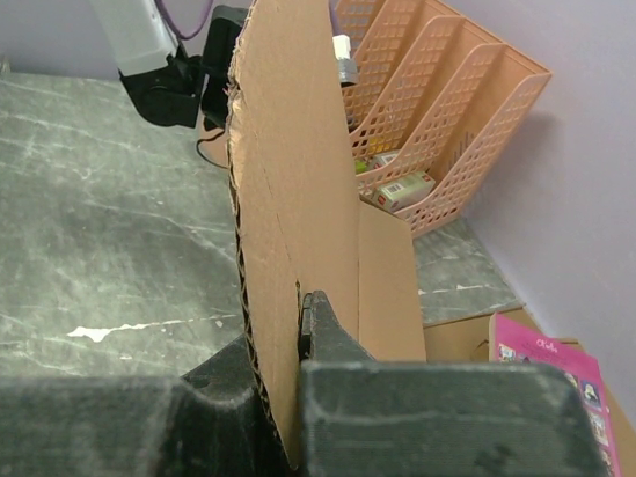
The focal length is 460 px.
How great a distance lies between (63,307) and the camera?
18.69 inches

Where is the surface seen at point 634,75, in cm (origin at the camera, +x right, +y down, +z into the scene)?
(38.3, -19.7, 54.3)

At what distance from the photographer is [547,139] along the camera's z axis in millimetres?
660

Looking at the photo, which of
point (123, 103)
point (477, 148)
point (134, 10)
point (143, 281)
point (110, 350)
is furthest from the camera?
point (123, 103)

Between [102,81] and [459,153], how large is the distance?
613 mm

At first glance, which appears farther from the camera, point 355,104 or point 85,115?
point 355,104

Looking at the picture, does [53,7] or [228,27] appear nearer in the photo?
[228,27]

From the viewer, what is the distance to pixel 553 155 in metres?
0.653

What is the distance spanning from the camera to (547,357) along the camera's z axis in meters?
0.478

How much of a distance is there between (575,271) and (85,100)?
30.93 inches

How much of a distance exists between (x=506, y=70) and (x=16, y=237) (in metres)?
0.665

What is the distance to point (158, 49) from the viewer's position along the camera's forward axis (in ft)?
1.441

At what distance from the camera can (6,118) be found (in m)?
0.649

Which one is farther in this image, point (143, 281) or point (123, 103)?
point (123, 103)

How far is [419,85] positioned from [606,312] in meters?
0.426

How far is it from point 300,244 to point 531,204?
0.660m

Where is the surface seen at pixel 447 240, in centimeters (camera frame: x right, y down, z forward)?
(21.1, 0.3, 73.9)

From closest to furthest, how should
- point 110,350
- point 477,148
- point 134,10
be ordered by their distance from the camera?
point 134,10 → point 110,350 → point 477,148

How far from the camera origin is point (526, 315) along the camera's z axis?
578mm

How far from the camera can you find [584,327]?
61.8 centimetres

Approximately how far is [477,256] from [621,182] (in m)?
0.231

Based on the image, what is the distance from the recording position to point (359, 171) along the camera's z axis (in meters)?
0.737

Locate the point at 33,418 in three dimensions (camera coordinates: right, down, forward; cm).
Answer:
(-2.0, 1.3, 3.2)
